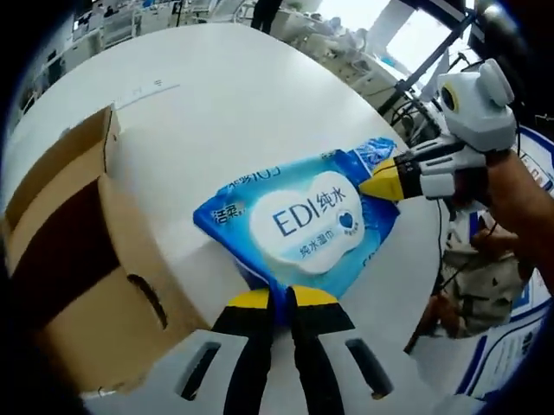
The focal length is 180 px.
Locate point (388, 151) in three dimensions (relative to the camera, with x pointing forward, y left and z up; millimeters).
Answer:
(224, -150, 77)

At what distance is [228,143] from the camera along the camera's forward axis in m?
0.208

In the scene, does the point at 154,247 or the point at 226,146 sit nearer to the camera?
the point at 154,247

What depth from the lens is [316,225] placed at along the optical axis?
5.60 inches

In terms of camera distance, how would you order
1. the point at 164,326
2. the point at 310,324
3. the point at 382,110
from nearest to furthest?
the point at 310,324
the point at 164,326
the point at 382,110

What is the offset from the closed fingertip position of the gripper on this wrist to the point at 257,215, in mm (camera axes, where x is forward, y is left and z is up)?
(4, 16, 43)

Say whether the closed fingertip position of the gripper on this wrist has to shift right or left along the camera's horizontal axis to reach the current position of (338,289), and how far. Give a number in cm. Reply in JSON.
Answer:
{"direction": "right", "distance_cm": 4.7}

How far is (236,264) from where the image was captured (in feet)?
0.516

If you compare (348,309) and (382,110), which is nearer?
(348,309)

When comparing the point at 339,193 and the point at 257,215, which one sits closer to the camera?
the point at 257,215

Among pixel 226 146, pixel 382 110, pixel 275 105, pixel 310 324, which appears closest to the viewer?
pixel 310 324

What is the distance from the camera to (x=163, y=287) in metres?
0.124

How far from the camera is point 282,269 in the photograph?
12.1cm

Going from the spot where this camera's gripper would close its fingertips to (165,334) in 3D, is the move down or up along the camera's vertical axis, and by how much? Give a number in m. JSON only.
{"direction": "down", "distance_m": 0.062}

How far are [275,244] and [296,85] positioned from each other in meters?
0.348

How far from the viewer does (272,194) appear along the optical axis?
0.138 m

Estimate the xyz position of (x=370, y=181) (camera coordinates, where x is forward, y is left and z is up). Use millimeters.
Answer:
(162, -84, 23)

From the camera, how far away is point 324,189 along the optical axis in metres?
0.158

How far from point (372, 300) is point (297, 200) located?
0.534 feet

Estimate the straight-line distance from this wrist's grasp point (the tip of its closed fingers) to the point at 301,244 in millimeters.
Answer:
28

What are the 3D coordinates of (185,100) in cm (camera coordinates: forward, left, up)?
(21.5, 15.0, 16.0)

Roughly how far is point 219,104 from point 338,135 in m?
0.203

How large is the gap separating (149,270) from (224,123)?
199mm

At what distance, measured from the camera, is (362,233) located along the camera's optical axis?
0.156 m

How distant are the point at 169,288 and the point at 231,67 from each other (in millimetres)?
395

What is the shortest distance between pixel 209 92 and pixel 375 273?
1.193ft

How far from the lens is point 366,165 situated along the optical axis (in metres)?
0.193
